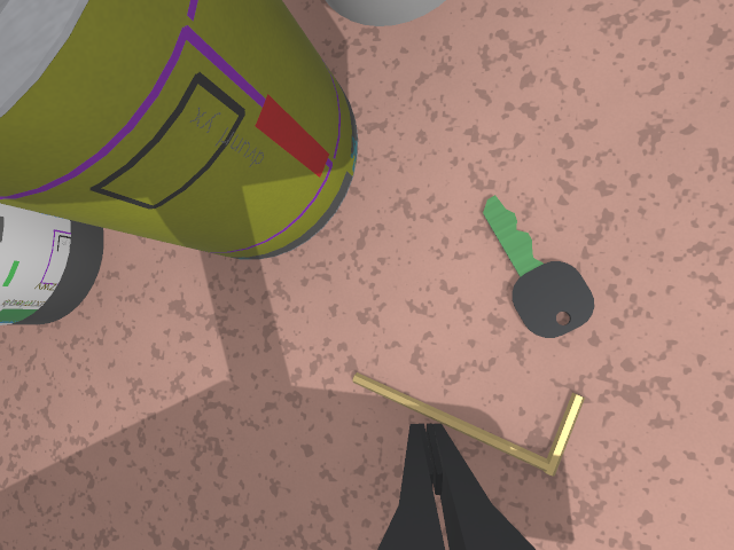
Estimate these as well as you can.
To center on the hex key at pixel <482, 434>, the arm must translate right.
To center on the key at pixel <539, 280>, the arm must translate right.
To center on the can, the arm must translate left.
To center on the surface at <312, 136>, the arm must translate left.
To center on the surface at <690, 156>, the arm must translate right.
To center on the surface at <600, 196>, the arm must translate right.
